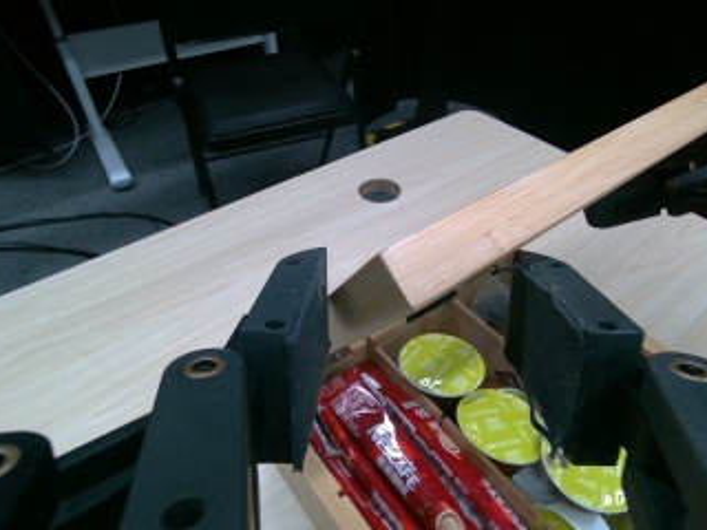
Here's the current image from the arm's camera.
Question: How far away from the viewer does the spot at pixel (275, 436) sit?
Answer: around 76 millimeters

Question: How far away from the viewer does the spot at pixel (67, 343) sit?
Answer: around 411 millimeters

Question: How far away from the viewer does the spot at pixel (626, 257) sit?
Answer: around 464 millimeters

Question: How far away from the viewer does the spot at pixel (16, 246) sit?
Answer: around 1490 millimeters

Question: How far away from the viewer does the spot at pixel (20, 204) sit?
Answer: around 1661 millimeters

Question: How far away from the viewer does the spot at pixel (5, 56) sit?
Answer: around 1405 millimeters

